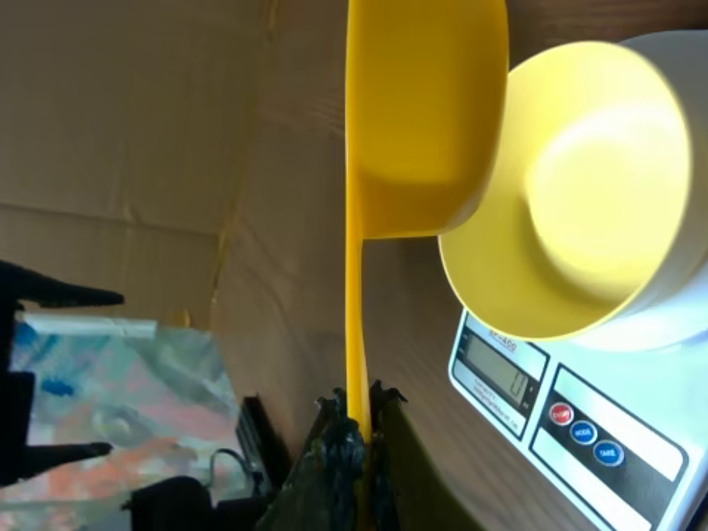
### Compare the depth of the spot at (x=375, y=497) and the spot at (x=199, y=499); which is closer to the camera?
Should be the spot at (x=375, y=497).

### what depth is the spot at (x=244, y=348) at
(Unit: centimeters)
Looks like 77.3 centimeters.

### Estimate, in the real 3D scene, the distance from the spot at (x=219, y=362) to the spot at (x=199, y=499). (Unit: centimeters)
Looks like 59.7 centimeters.

